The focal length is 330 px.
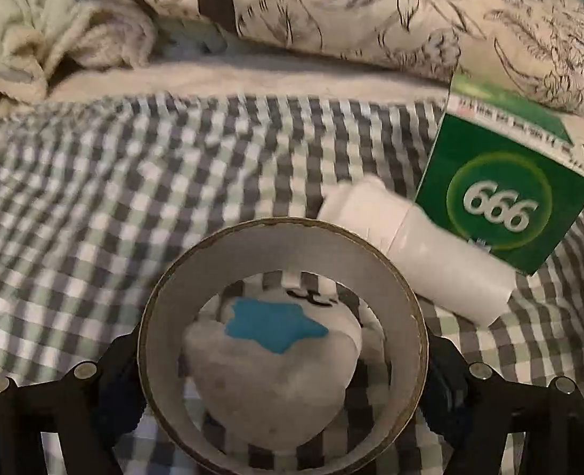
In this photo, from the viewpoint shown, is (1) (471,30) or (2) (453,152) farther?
(1) (471,30)

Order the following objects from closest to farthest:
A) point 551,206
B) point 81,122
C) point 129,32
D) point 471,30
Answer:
point 551,206
point 81,122
point 471,30
point 129,32

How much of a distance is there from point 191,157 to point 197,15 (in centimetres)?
17.9

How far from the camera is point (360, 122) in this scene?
0.791ft

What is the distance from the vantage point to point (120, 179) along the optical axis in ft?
0.614

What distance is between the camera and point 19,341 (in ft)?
0.373

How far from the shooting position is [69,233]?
0.157m

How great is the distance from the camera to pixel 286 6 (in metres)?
0.248

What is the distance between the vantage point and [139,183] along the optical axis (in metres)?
0.183

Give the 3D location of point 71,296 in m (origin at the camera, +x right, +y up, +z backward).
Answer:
(-0.109, -0.031, -0.135)

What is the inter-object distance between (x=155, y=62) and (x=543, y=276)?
18.45 inches

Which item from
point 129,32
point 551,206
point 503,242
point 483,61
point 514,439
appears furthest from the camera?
point 129,32

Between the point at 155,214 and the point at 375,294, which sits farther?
the point at 155,214

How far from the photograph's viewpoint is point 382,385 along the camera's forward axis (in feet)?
0.394

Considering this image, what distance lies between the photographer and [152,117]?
8.96 inches

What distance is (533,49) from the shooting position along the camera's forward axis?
0.880 feet

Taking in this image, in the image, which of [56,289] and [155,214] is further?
[155,214]

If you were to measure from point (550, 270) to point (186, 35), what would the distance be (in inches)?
18.57

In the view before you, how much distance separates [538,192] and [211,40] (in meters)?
0.415

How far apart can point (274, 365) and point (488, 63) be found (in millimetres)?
374

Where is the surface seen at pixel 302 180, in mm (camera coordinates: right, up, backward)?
(6, 34, -193)

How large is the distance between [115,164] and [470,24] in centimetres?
35.4

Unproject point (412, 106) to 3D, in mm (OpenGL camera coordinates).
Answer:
(103, 109, -250)
